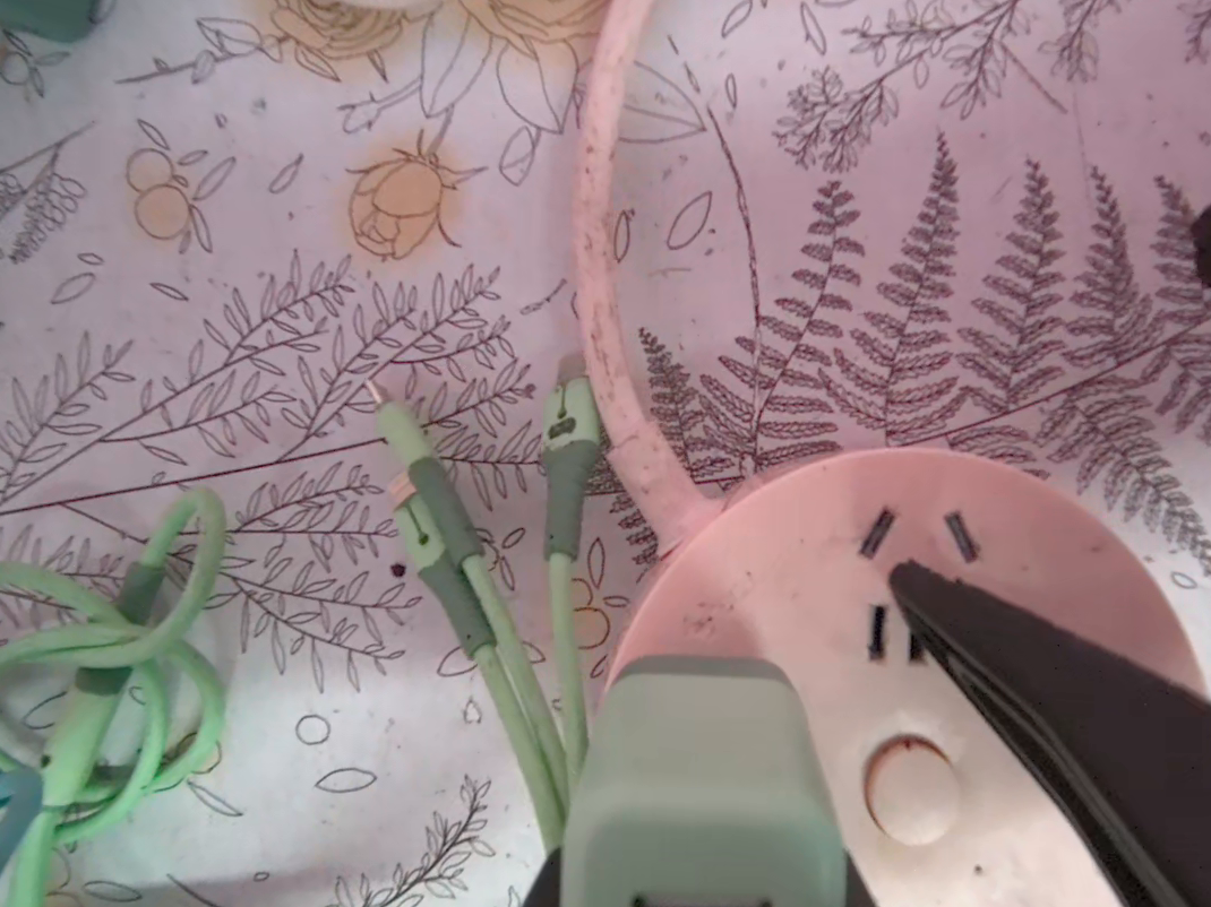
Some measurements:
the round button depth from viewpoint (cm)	11
